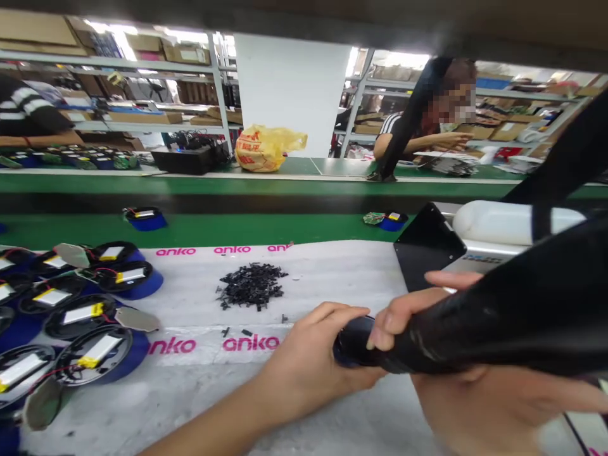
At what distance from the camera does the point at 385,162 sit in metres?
0.69

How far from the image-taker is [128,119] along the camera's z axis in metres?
1.49

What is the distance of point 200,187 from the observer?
66.1 centimetres

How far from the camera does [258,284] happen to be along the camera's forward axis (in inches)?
11.51

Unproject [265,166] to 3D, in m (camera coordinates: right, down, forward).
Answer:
(-0.136, -0.289, 0.690)

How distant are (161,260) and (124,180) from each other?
519 millimetres

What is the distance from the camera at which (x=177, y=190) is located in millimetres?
641

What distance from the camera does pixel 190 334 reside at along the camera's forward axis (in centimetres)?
23.8

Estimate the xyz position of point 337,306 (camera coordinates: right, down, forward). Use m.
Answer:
(0.039, 0.121, 0.234)

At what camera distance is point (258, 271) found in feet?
1.02

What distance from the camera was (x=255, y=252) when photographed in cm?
35.7

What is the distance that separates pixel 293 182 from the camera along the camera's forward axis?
2.380 feet

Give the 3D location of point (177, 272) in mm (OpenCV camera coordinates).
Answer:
(-202, 93, 307)
